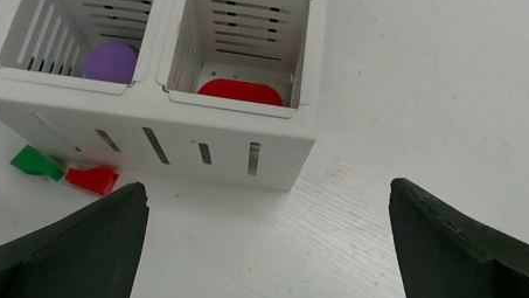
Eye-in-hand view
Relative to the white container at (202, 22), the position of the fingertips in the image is lower.
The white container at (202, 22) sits 20.1 centimeters from the gripper's fingertips.
